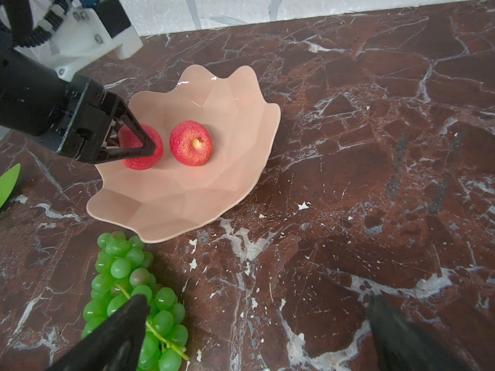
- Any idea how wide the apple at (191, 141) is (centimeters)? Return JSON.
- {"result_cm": 5.4}
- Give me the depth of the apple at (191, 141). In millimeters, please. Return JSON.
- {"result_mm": 296}
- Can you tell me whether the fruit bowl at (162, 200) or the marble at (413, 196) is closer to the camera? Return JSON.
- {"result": "marble"}
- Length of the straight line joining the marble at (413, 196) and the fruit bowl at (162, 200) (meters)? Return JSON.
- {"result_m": 0.296}
